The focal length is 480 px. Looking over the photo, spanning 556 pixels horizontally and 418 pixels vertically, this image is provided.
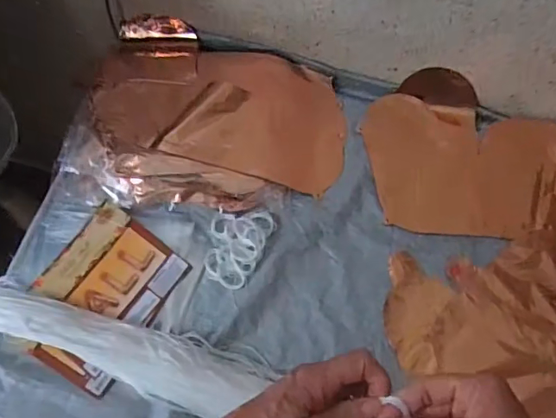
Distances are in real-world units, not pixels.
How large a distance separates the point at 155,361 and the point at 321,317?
8.87 inches

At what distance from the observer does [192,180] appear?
709mm

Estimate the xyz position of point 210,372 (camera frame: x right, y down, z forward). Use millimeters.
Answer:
(-86, 208, 610)

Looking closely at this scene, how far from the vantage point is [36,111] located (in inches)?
39.46

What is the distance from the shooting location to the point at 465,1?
24.00 inches

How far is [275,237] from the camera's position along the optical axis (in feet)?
2.27

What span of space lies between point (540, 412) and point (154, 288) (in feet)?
1.75

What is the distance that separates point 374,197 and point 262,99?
0.23 metres

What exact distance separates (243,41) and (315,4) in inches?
5.98

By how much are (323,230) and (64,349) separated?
39.1 cm

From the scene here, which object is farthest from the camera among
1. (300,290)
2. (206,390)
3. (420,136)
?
(420,136)

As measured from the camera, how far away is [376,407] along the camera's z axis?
377 mm

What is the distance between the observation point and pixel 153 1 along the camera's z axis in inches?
31.25

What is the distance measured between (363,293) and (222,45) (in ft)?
1.51

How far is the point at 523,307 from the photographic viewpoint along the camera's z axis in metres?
0.65

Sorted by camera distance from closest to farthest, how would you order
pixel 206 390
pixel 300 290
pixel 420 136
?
pixel 206 390 → pixel 300 290 → pixel 420 136

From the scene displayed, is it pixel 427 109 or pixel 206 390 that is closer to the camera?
pixel 206 390

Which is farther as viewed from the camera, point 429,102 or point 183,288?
point 429,102

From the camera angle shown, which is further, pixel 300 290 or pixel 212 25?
pixel 212 25

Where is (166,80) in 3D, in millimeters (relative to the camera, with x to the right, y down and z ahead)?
(-172, -197, 739)

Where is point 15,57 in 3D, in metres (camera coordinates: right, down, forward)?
(-0.513, -0.297, 0.941)

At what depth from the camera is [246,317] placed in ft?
2.17

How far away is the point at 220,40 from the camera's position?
0.79m
